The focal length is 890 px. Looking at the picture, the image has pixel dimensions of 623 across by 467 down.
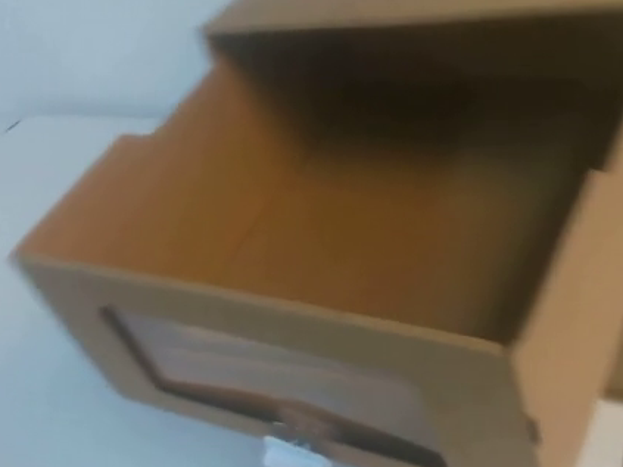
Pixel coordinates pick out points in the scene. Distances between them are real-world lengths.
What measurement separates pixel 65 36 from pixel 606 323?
0.776 meters

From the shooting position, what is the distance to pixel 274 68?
60.9 centimetres

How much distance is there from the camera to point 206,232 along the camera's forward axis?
56.5 centimetres

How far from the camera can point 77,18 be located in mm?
998

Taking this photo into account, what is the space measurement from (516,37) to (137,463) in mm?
414

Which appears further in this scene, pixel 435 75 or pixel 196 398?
pixel 435 75

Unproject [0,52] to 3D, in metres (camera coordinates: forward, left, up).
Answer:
(1.094, 0.369, 0.216)

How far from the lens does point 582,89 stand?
599 millimetres

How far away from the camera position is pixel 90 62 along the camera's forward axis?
103.8cm

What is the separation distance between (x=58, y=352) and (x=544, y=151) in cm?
47.8

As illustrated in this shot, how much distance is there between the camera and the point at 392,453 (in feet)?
1.414

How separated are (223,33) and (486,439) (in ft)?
1.003

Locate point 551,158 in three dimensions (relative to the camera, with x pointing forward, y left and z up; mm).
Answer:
(571, -155, 49)

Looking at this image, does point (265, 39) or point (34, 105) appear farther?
point (34, 105)

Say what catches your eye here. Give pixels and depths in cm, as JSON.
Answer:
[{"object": "drawer", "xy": [339, 227], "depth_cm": 58.5}]

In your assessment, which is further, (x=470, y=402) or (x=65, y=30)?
(x=65, y=30)

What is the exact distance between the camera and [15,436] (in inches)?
29.21

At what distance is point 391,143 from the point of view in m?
0.632
